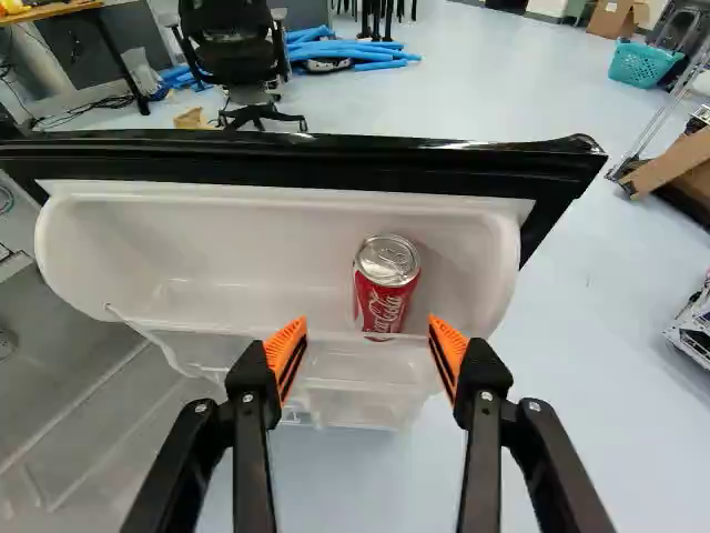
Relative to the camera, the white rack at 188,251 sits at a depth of 27.2 cm.
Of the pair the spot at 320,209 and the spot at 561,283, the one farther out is the spot at 561,283.
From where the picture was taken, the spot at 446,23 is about 417.0 cm away.
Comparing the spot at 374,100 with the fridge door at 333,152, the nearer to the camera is the fridge door at 333,152.
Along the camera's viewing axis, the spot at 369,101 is 226.1 cm out.
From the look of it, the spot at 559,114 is 215.5 cm from the camera.
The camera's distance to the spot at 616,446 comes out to 76.2 cm.
